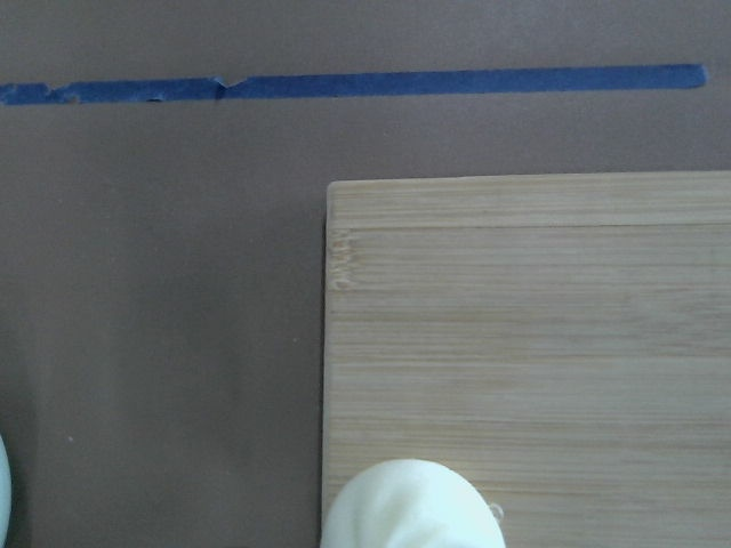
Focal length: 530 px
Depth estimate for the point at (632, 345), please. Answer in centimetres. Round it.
18 cm
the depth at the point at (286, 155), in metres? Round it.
0.22 m
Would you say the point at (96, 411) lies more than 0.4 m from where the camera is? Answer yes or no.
No
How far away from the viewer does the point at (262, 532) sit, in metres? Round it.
0.20 m
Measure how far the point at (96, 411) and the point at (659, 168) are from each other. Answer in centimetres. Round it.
24 cm
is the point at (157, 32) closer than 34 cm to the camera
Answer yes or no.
Yes
